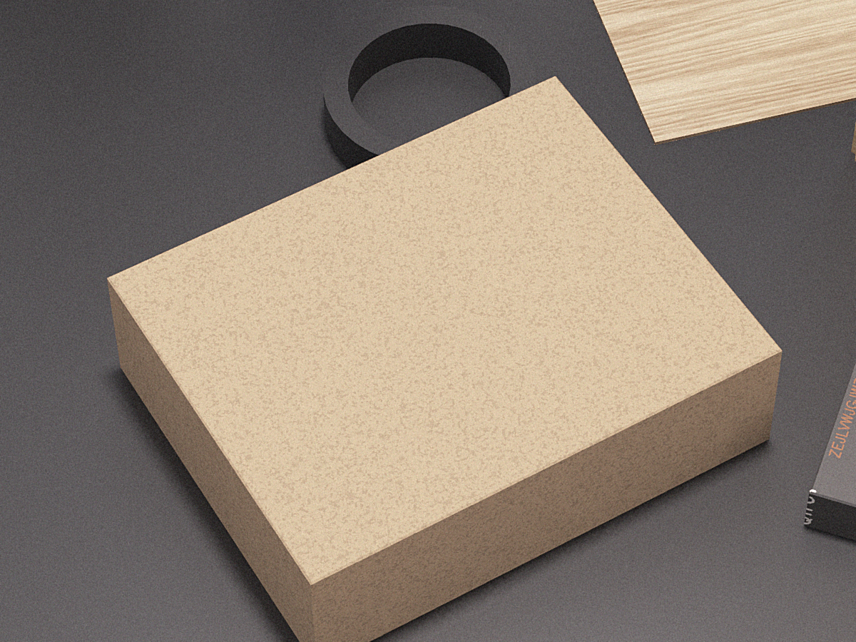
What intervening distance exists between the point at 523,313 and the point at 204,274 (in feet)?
0.451

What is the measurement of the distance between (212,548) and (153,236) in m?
0.174

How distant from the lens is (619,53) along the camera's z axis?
1423 millimetres

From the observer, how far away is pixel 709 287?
125.6cm

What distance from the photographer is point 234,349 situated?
4.062 ft

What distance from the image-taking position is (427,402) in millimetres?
1221

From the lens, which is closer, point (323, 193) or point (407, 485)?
point (407, 485)

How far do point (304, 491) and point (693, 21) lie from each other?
0.368m

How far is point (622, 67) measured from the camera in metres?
1.418

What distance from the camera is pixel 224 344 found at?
4.067 feet

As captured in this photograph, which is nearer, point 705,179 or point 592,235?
point 592,235

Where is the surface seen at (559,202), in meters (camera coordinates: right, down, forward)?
(0.057, -0.051, 1.285)

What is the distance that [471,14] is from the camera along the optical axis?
4.623ft

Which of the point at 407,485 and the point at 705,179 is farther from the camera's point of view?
the point at 705,179

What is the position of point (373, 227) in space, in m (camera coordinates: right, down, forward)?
(-0.023, -0.040, 1.277)

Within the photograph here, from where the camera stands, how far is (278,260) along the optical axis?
126.7cm

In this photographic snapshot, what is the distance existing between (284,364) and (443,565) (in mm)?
107
